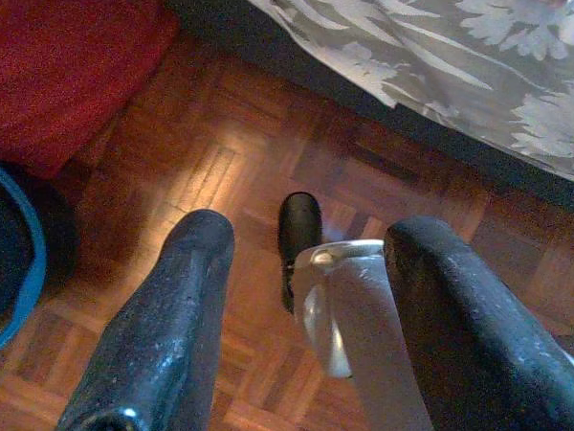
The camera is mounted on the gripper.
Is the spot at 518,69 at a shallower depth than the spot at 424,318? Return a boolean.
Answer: False
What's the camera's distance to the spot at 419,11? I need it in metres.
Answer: The spot at 419,11 sits about 0.292 metres away.
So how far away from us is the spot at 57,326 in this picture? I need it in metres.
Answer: Maybe 0.645 metres.
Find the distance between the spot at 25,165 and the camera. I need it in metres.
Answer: Estimated at 0.498 metres.
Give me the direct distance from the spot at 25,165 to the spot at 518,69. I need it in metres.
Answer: Around 0.567 metres.
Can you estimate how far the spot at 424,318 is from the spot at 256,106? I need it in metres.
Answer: Straight line: 0.600 metres.
